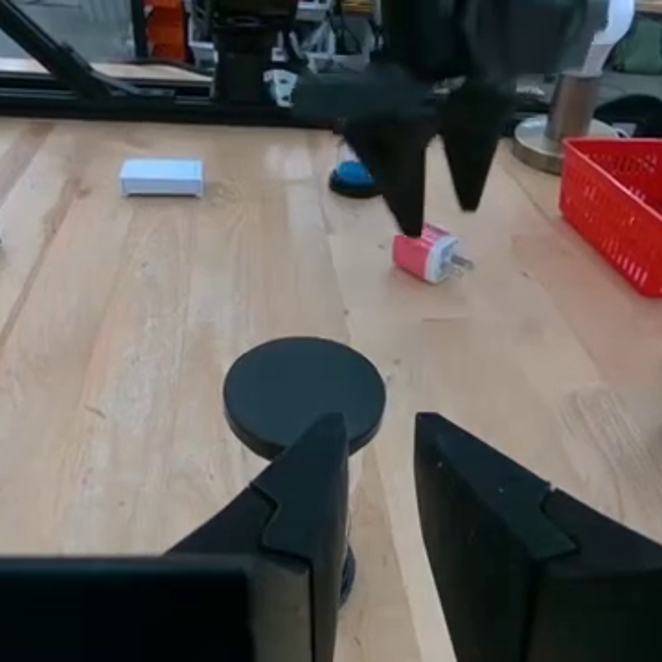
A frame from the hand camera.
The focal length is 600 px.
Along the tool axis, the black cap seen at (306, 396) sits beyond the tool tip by 52 mm.
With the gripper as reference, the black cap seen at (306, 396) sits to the left.
